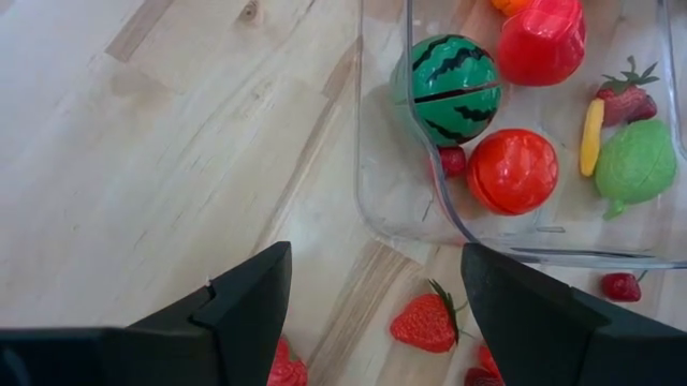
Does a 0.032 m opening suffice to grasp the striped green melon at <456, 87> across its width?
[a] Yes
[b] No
[b]
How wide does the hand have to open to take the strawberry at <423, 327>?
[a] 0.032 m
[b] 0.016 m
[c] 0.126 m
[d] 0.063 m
[a]
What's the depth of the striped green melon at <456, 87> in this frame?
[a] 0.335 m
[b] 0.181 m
[b]
